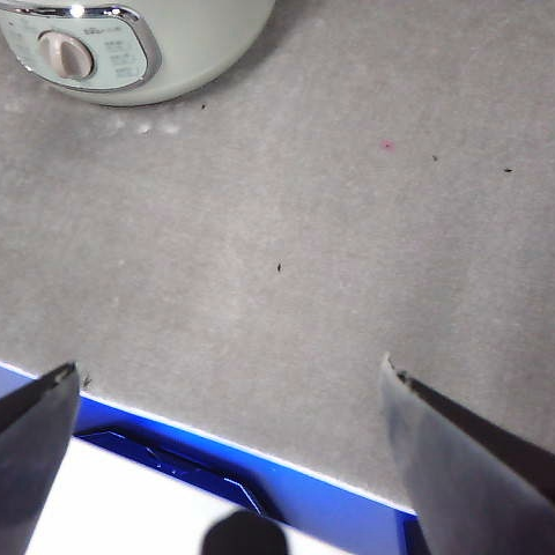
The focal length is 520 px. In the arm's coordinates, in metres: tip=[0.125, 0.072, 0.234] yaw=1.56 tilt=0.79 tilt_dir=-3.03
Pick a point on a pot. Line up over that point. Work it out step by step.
Pot: at (148, 52)
Where the gripper would land: (277, 454)
Error right in the image ~ -0.080 m
Error up in the image ~ 0.263 m
Image right, in the arm's axes = (cos(yaw), sin(yaw)) = (cos(1.56), sin(1.56)) = (0.011, 1.000)
Image up, in the arm's axes = (-sin(yaw), cos(yaw)) = (-1.000, 0.011)
Move = error right * image right + error up * image up = -0.080 * (0.011, 1.000) + 0.263 * (-1.000, 0.011) = (-0.264, -0.077) m
Target = tip + move = (0.125, 0.072) + (-0.264, -0.077) = (-0.139, -0.005) m
Distance to move = sqrt((-0.264)**2 + (-0.077)**2) = 0.275 m
Lined up to begin with (within 0.02 m)? 0.275 >= 0.02, so no
